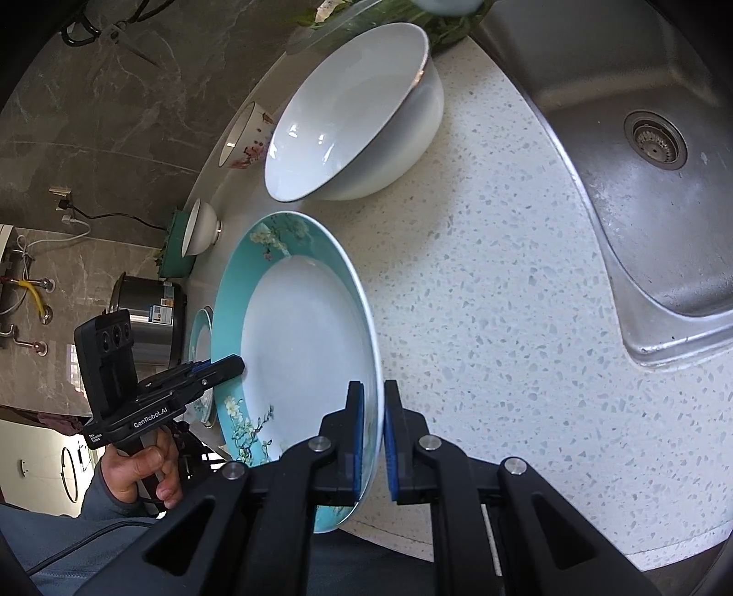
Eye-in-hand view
Quick one: depth of pixel (588,342)?
Options: 9.0 cm | 2.2 cm | 1.1 cm | 4.4 cm
-> 9.0 cm
How much more depth does pixel (539,389) have than pixel (194,493)?
Options: 8.5 cm | 5.1 cm | 14.2 cm
-> 5.1 cm
what is distance of pixel (221,132) to the camera
Options: 40.3 cm | 19.5 cm
-> 40.3 cm
Which is further off, pixel (246,300) or pixel (387,126)?
Options: pixel (246,300) | pixel (387,126)
-> pixel (246,300)
Let me know the depth of pixel (287,82).
Options: 32.7 cm | 49.2 cm
-> 32.7 cm
